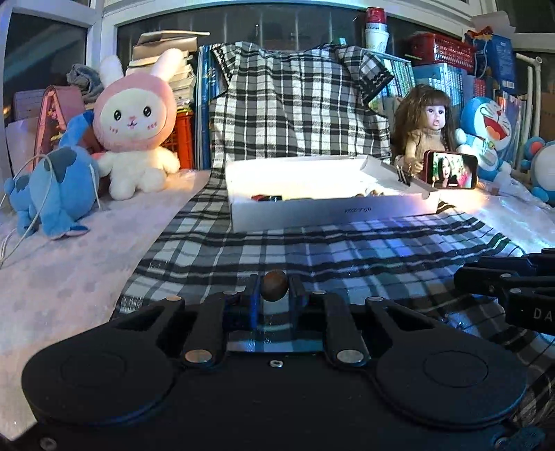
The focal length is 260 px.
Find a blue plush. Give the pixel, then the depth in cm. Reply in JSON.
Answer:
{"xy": [58, 187], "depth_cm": 28.0}

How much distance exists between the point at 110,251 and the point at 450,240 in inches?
15.83

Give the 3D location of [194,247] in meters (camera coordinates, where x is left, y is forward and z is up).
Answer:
(0.084, 0.257, -0.030)

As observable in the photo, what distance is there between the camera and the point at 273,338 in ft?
0.516

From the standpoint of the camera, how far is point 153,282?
0.200 metres

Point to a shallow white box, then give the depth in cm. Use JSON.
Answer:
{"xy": [332, 210], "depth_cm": 29.8}

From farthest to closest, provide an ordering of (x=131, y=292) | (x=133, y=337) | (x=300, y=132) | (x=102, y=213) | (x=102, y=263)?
(x=300, y=132) > (x=102, y=213) > (x=102, y=263) > (x=131, y=292) > (x=133, y=337)

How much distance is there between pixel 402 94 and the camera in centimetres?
60.2

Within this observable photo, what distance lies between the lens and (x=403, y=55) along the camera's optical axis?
622 mm

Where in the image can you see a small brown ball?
(273, 287)

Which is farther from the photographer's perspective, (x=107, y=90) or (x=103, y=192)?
(x=103, y=192)

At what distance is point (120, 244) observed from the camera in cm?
26.6

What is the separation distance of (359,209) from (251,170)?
24.1 cm

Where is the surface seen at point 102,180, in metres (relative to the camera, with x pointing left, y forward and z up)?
(0.336, 0.420, 0.074)

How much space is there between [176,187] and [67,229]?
22.4 cm

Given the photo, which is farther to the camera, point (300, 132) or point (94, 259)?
point (300, 132)

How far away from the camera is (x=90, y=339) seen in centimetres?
5.5

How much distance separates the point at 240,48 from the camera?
500 mm

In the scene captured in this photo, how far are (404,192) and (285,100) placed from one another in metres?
0.306

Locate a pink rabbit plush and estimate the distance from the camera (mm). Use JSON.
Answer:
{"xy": [135, 121], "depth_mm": 378}

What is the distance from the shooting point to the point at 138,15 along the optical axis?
558mm

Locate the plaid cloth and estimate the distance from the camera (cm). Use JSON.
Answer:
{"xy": [312, 250], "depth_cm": 25.5}
